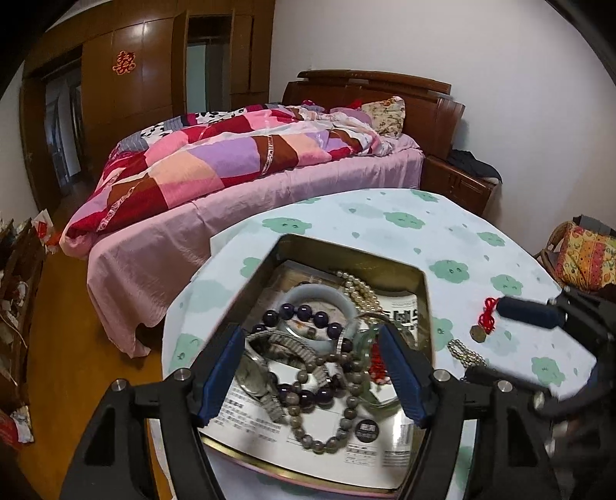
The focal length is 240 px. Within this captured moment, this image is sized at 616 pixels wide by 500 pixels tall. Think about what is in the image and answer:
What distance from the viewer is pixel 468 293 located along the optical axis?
25.3cm

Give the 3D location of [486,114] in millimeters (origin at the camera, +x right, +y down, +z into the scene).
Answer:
(1312, -1124, 1119)

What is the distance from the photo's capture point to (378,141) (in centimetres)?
119.0

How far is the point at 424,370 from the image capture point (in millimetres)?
76

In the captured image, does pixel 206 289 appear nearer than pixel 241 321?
No

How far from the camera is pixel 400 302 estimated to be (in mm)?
233

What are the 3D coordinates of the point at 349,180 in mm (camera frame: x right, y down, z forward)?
(181, -398, 1051)

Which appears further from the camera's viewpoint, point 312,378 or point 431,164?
point 431,164

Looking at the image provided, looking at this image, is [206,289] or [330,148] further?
[330,148]

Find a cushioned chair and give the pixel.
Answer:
[585,257]

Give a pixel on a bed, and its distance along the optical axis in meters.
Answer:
[238,177], 0.774 meters

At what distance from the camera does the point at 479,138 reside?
127.4cm

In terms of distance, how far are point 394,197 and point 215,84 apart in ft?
11.793

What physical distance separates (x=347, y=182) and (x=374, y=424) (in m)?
1.044

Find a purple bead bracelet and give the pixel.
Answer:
[304, 312]

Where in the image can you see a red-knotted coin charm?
[478, 330]

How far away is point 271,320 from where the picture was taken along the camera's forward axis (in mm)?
182

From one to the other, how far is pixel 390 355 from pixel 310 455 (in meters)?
0.095

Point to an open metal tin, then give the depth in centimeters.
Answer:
(425, 304), 18.7 centimeters

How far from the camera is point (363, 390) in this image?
0.146m

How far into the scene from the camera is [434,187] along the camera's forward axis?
1.441 meters

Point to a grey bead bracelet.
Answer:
(338,419)

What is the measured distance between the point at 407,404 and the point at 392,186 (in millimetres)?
1409
